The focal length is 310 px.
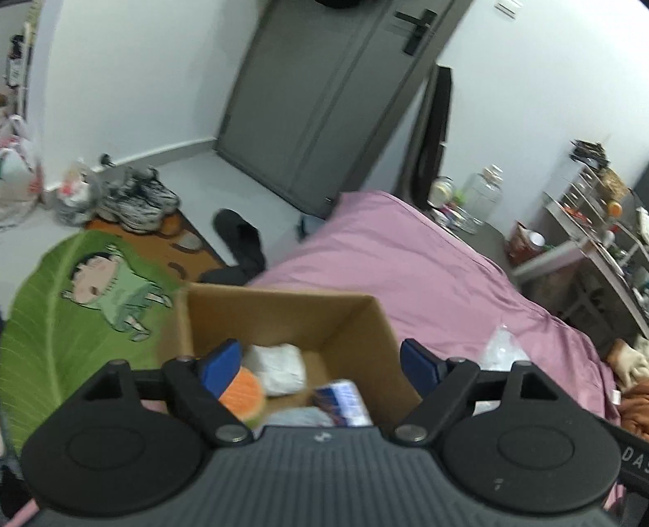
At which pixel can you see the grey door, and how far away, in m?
[325,99], 1.151 m

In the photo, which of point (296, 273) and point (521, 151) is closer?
point (296, 273)

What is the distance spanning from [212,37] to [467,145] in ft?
3.617

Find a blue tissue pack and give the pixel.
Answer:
(344, 401)

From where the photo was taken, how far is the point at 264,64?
1.173 metres

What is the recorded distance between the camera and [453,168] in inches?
42.40

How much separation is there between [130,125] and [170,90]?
212 millimetres

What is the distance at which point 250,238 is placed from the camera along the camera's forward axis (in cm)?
101.5

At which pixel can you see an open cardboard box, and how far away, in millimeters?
(283,315), 226 millimeters

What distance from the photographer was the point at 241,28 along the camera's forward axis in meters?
1.012

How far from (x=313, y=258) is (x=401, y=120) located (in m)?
0.922

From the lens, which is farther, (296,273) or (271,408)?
(296,273)

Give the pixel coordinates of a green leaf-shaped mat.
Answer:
(57, 308)

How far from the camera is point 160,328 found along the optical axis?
2.320 ft

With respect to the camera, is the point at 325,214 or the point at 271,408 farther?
the point at 325,214

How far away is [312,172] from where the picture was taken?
52.14 inches

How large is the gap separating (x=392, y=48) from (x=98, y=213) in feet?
3.985

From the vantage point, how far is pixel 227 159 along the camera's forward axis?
147.0 centimetres

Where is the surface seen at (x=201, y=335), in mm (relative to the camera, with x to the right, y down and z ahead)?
(-90, 52, 207)

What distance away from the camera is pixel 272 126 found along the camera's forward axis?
1.300 m

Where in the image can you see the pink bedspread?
(407, 259)

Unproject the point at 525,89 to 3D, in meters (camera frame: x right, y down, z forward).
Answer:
(0.729, -0.636, 0.803)
